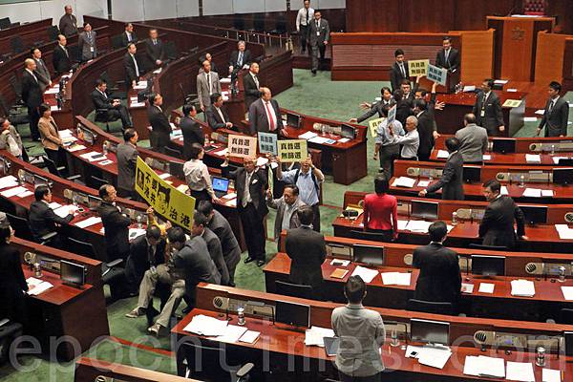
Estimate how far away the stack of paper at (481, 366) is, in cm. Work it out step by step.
Endpoints: (464, 364), (505, 367)
Real size ~ 33.2 cm
Size in pixels = sqrt((505 - 464)**2 + (367 - 364)**2) = 41 px
Focal length ~ 740 px
Depth = focal length * real size / size in pixels = 740 * 33.2 / 41 = 599.2 cm
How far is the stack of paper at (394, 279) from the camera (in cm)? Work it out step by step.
Endpoints: (381, 278), (410, 279)
Real size ~ 29.8 cm
Size in pixels = sqrt((410 - 381)**2 + (279 - 278)**2) = 29 px
Depth = focal length * real size / size in pixels = 740 * 29.8 / 29 = 760.4 cm
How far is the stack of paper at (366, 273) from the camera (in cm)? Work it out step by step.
Endpoints: (355, 268), (374, 278)
Real size ~ 23.0 cm
Size in pixels = sqrt((374 - 355)**2 + (278 - 268)**2) = 21 px
Depth = focal length * real size / size in pixels = 740 * 23.0 / 21 = 810.5 cm
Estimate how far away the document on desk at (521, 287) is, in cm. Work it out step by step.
Endpoints: (510, 288), (535, 288)
Real size ~ 23.5 cm
Size in pixels = 535 - 510 = 25 px
Depth = focal length * real size / size in pixels = 740 * 23.5 / 25 = 695.6 cm
